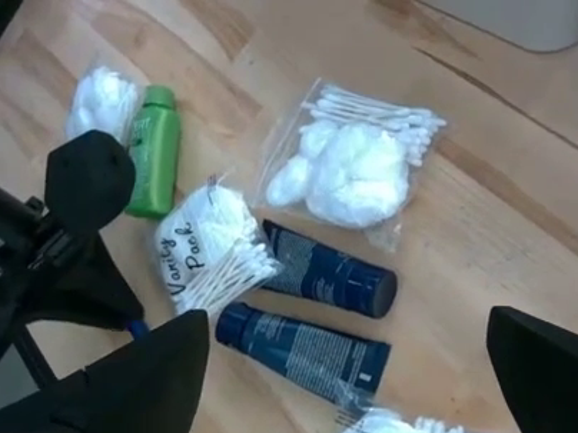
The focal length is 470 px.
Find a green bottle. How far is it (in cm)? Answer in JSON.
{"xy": [156, 122], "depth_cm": 33.6}
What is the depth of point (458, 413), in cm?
24.9
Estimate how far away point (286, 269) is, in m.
0.284
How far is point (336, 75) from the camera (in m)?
0.309
